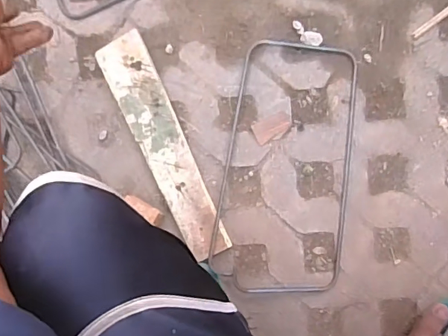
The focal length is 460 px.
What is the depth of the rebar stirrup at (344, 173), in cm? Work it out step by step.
Endpoints: (298, 42), (267, 294)
Real span ≈ 37.7 cm
Span in pixels = √((298 − 267)² + (294 − 42)²) = 254 px
Distance = focal length × real span / span in pixels = 460 × 37.7 / 254 = 68.3 cm
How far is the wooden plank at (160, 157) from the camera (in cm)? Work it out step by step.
Endpoints: (108, 43), (208, 254)
Real span ≈ 35.3 cm
Span in pixels = √((208 − 108)² + (254 − 43)²) = 233 px
Distance = focal length × real span / span in pixels = 460 × 35.3 / 233 = 69.7 cm
